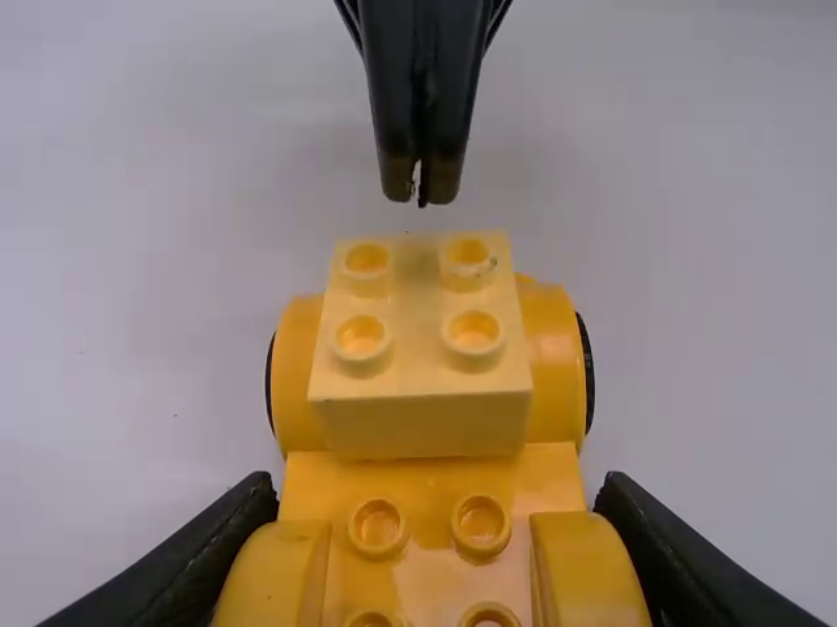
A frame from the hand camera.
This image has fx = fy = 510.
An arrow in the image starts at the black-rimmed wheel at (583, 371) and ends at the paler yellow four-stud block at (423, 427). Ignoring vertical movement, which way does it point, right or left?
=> left
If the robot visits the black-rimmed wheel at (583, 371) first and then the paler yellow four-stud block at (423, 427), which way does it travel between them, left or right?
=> left
